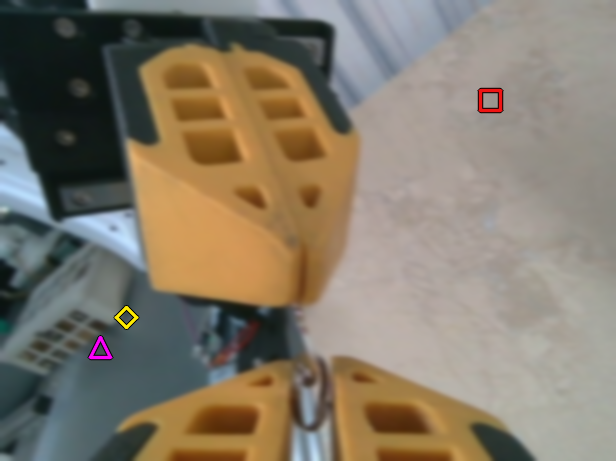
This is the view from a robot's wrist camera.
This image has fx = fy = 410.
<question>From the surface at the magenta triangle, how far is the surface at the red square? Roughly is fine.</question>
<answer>703 millimetres.</answer>
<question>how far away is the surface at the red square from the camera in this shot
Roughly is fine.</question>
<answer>448 millimetres.</answer>
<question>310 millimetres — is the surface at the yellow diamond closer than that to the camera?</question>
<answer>No.</answer>
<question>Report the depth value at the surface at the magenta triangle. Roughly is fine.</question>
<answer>699 millimetres.</answer>
